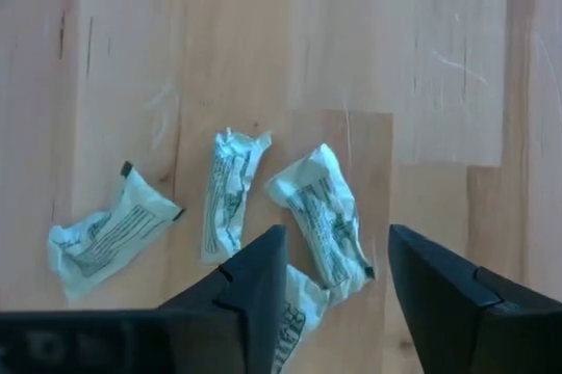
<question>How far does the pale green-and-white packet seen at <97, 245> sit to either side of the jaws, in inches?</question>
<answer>From here, 3.7 inches to the left.</answer>
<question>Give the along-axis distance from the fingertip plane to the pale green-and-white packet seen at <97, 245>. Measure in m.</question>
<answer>0.018 metres forward.</answer>
